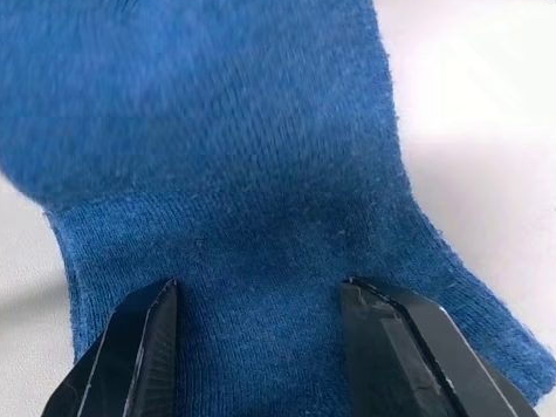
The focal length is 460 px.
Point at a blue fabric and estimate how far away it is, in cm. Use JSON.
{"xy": [197, 128], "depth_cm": 8.6}
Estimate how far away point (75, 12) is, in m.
0.078
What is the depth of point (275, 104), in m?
0.084
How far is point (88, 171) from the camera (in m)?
0.091
